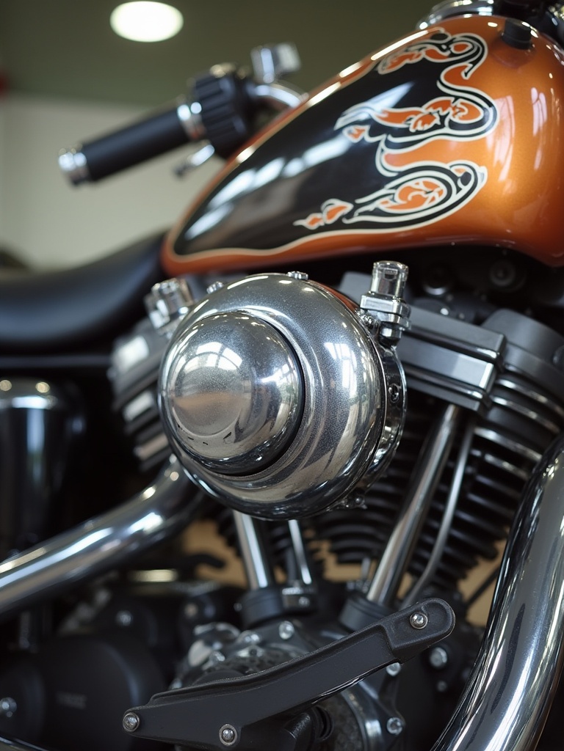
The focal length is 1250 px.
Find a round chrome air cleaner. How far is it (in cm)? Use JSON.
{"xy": [277, 395], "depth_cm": 77.1}
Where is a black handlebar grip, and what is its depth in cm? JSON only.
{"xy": [131, 144], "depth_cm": 119.9}
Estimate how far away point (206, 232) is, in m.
1.003
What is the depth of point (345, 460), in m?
0.792
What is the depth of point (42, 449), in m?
1.147
